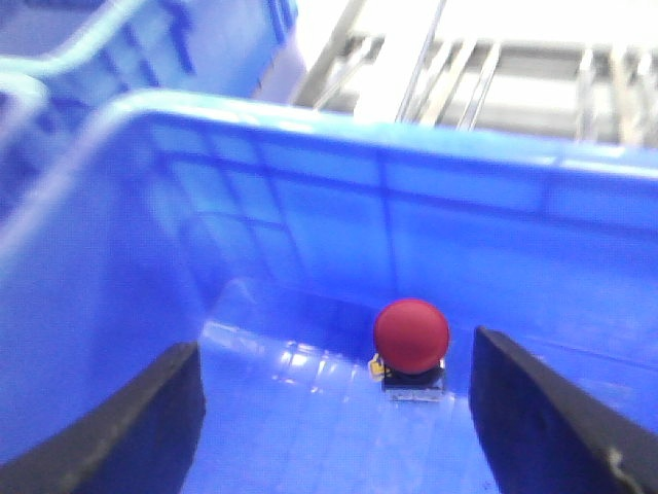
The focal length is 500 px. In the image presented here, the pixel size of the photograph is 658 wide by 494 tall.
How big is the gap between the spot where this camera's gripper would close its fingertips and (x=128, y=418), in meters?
0.049

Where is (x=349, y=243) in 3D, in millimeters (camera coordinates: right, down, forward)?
(9, 4, 284)

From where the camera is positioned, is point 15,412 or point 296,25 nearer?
point 15,412

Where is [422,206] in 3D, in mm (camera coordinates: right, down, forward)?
(41, -14, 235)

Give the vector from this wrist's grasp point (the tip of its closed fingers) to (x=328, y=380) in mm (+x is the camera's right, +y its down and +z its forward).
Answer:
(-4, 58, 199)

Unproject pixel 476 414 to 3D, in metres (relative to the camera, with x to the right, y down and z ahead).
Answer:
(0.032, 0.040, 0.114)

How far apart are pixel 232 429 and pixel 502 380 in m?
0.247

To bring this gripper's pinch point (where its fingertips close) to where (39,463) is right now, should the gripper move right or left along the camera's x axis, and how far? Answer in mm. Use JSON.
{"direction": "left", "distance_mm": 41}

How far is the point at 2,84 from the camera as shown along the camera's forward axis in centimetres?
27.5

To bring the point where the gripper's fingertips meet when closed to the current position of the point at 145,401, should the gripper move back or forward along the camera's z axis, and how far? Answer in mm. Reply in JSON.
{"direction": "back", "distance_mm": 31}

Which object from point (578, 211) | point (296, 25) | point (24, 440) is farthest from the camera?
point (296, 25)

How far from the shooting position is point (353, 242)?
282mm

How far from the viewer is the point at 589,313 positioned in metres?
0.262

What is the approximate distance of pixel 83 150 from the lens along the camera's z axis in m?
0.238

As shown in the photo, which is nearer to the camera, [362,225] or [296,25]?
[362,225]

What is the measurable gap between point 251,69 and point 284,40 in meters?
0.068

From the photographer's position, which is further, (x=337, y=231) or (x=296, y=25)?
(x=296, y=25)

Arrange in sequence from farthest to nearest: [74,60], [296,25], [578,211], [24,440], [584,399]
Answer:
[296,25] → [74,60] → [24,440] → [578,211] → [584,399]

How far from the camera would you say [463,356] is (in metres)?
0.310

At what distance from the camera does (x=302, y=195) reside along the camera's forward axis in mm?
260

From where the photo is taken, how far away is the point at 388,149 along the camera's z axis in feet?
0.692

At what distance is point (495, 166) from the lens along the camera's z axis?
0.198m

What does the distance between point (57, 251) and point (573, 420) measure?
0.220 m

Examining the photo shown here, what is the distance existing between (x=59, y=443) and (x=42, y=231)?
0.169 metres

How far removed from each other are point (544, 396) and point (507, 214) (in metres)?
0.146

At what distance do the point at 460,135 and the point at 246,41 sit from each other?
0.314 m

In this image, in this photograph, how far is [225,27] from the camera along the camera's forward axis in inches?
16.36
